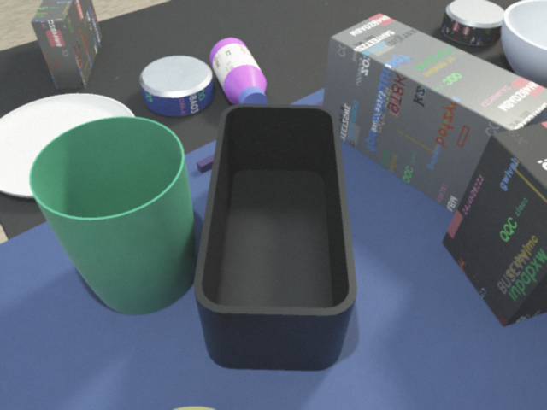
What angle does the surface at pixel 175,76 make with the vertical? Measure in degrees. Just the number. 90
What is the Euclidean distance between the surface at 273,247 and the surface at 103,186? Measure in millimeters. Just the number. 152
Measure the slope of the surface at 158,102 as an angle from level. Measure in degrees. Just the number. 90
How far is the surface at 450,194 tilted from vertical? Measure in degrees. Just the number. 0
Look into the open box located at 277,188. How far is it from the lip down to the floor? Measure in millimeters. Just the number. 79
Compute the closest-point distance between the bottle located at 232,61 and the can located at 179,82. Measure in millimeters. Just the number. 6
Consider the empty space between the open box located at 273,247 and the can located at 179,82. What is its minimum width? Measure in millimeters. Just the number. 109
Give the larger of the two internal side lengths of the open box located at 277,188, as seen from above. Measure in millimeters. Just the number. 204
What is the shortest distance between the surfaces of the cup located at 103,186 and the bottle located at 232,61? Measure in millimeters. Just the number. 172
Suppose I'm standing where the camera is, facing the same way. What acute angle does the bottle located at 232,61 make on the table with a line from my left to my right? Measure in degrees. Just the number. 70
